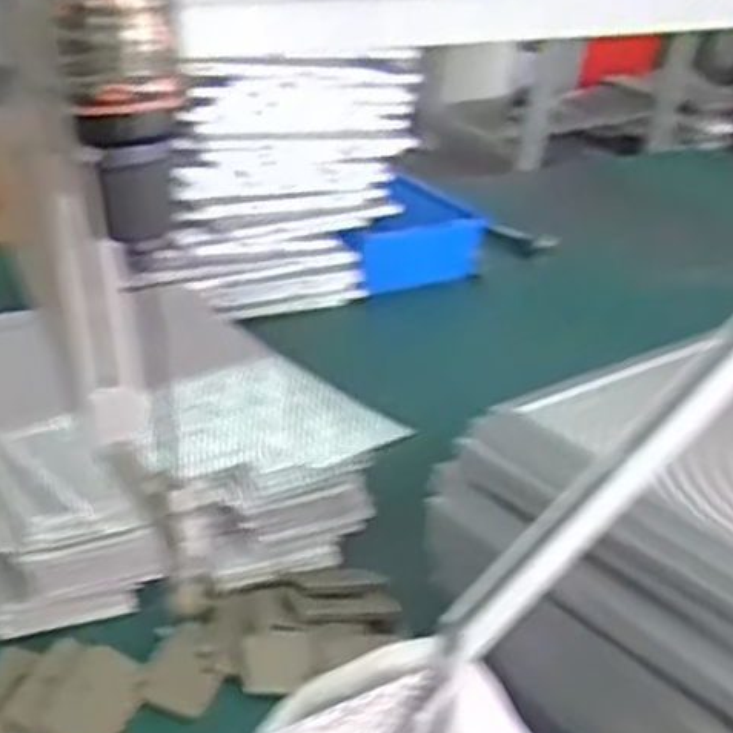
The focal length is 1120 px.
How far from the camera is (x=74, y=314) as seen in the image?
39.2cm

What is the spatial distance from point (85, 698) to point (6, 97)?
483 mm

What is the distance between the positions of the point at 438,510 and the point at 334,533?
16.3 cm

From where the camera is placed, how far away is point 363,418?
89.5cm

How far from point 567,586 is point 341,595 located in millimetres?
212

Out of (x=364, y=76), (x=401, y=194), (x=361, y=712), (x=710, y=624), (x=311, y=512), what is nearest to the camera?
(x=361, y=712)

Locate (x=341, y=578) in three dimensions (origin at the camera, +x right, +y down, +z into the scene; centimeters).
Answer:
(-1.9, 16.1, 84.8)

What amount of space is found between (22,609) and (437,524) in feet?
1.008

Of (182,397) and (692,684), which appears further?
(182,397)

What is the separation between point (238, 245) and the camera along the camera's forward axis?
1.198 metres

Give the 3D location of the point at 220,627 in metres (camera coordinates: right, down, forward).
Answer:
(-0.107, 0.191, 0.808)

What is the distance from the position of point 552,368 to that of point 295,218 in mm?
427

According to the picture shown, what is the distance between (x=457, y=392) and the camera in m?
1.562

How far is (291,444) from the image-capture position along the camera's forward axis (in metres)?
0.854

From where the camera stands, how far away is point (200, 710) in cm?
74.1

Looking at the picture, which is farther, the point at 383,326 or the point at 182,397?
the point at 383,326

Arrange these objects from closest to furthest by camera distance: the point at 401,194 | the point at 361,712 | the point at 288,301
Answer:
the point at 361,712, the point at 288,301, the point at 401,194

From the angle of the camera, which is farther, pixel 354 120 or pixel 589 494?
pixel 354 120

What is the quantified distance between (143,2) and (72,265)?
104mm

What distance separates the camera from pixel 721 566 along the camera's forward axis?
611 millimetres

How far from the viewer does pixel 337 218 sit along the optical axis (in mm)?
1319

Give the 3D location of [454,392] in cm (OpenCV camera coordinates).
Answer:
(11.9, 3.7, 156.3)

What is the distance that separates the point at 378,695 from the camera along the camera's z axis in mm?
323
